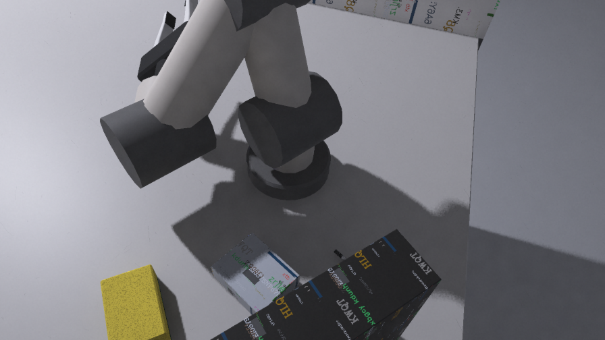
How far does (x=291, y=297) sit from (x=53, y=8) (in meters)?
0.923

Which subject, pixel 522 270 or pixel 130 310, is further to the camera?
pixel 522 270

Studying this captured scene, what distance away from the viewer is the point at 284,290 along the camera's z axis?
519 mm

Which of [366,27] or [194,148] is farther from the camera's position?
[366,27]

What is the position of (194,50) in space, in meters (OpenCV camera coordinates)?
(-0.123, -0.136, 0.479)

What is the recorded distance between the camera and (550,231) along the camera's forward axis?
1.475 m

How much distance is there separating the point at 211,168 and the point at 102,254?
0.198 metres

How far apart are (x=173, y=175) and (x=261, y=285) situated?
0.242 metres

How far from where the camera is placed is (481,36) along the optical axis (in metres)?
0.939

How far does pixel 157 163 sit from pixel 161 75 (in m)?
0.105

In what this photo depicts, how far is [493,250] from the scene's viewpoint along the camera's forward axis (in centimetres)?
141.5

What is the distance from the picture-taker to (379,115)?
766 mm

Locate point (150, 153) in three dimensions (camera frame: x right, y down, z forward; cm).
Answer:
(-18.1, -2.0, 49.8)

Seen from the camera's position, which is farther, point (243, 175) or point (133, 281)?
point (243, 175)

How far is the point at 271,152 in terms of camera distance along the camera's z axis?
0.563 meters

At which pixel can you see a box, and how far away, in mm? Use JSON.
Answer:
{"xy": [254, 274], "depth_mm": 530}

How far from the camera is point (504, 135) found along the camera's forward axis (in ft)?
5.791

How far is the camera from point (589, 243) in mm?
1454
